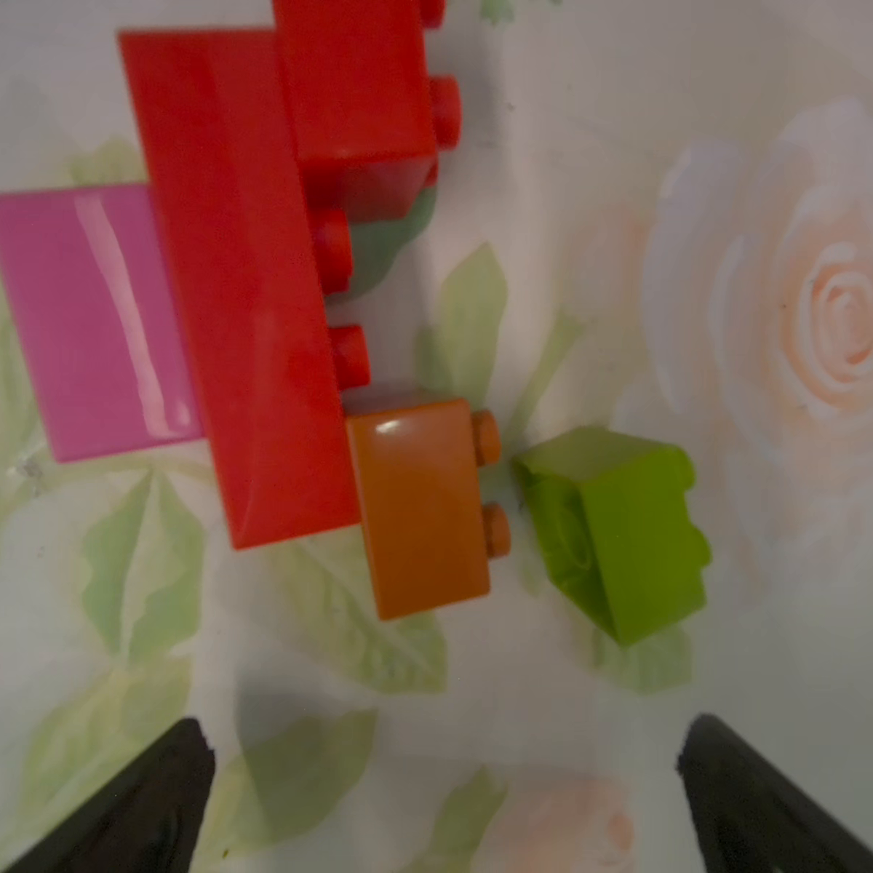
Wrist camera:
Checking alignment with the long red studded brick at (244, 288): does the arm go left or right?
Going by the photo, left.
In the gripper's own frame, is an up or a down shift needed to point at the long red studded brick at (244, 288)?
To aim directly at the long red studded brick at (244, 288), the end effector must shift, in its own frame, up.
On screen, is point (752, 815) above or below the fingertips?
In the shot, point (752, 815) is below the fingertips.
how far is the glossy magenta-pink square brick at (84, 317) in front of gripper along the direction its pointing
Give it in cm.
Roughly 0.8 cm ahead of the tips.
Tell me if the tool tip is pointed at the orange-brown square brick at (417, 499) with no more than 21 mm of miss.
no
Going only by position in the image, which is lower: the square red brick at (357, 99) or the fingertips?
The fingertips are lower in the image.
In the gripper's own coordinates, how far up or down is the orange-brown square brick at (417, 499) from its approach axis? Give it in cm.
The up/down move of the end effector in its own frame that lines it up with the orange-brown square brick at (417, 499) is 4.7 cm up.
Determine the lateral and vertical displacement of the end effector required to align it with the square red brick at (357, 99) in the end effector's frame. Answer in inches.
The sideways and vertical offset from the gripper's axis to the square red brick at (357, 99) is 0.5 in to the left and 3.9 in up.
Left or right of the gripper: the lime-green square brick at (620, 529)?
Right, as far as I can tell.
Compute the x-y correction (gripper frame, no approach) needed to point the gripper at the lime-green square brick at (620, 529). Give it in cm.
The in-plane displacement from the gripper axis to the lime-green square brick at (620, 529) amounts to 3.1 cm to the right and 3.7 cm up.
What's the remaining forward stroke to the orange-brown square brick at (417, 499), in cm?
The orange-brown square brick at (417, 499) is 0.5 cm ahead.
